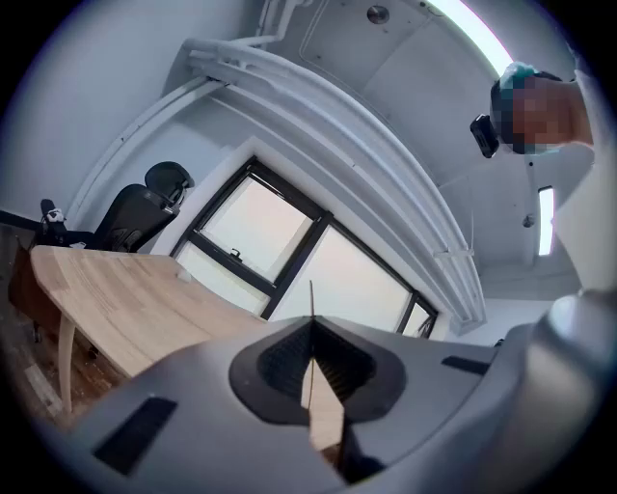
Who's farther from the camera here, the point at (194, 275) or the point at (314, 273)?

The point at (314, 273) is further away.

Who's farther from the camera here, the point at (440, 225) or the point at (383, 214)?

The point at (383, 214) is further away.

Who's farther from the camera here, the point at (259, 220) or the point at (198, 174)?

The point at (259, 220) is further away.

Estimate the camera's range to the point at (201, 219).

The depth is 98.5 centimeters.

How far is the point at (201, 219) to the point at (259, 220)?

roughly 47.2 centimeters

